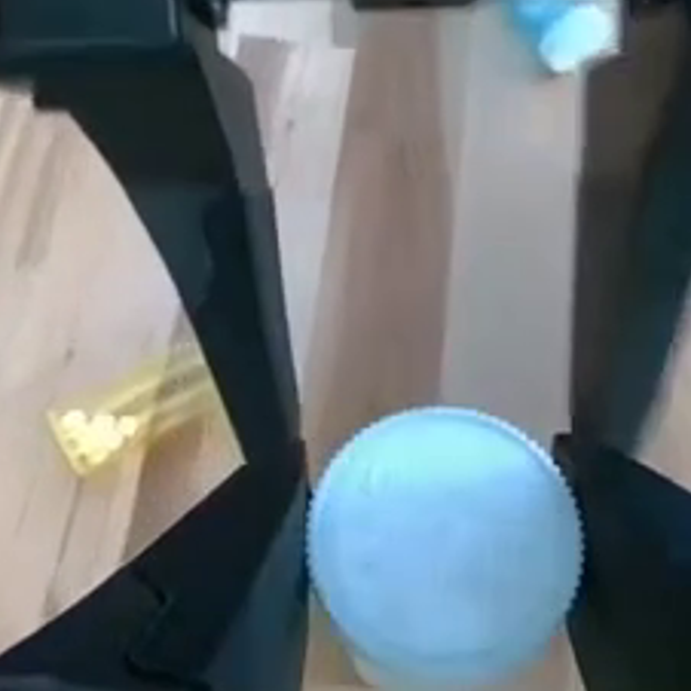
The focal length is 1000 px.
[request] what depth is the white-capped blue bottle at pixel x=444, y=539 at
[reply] 9.2 centimeters
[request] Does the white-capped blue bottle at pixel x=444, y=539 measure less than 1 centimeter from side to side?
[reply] No
